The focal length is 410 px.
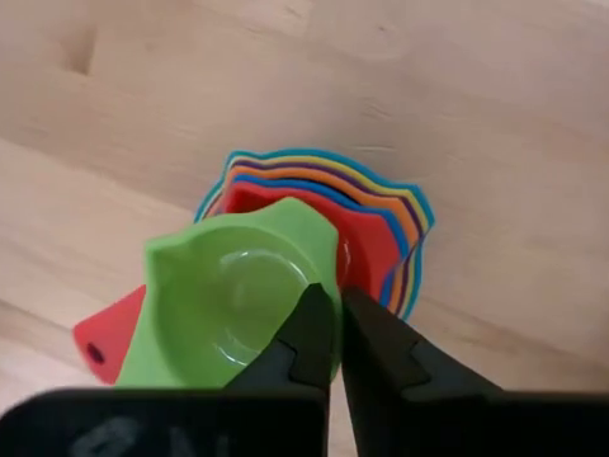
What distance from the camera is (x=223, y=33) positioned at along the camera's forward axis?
189mm

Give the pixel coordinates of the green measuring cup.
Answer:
(232, 305)

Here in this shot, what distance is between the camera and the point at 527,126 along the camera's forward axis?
0.586 feet

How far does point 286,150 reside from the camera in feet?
0.645

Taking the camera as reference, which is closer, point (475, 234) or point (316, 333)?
point (316, 333)

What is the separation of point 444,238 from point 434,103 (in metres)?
0.062

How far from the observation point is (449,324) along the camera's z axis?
0.203 metres

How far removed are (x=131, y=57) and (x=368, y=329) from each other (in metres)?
0.185

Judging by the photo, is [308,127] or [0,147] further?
[0,147]

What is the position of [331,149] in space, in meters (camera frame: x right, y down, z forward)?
(0.013, -0.037, 0.193)

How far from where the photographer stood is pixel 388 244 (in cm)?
13.4

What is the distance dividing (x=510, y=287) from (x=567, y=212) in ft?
0.137

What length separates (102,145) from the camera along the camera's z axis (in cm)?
21.0

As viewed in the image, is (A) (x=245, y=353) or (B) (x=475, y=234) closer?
(A) (x=245, y=353)

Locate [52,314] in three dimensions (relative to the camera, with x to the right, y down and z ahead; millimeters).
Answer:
(-147, 50, 236)

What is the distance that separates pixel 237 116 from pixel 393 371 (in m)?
0.161

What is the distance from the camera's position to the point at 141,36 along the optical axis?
0.195 m

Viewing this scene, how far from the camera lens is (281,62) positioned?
18.8 centimetres
